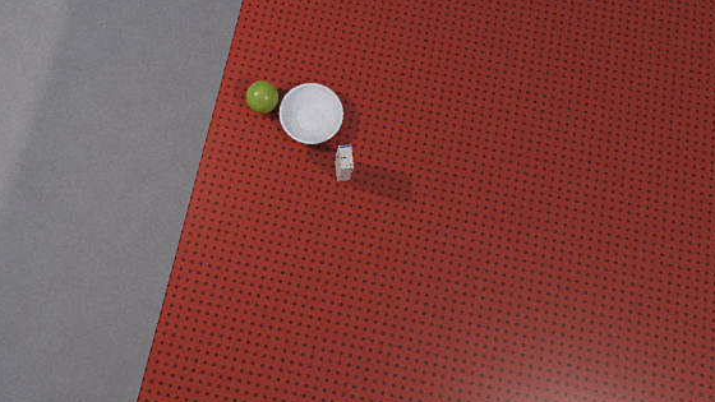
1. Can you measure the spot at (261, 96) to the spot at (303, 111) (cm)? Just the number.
7
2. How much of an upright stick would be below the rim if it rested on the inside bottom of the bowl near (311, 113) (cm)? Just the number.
2
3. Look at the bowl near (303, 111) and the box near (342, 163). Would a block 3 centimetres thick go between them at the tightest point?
no
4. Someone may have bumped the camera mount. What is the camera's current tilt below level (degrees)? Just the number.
77
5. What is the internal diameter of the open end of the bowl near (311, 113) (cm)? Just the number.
8
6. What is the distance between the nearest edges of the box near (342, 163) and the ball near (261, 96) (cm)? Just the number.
10
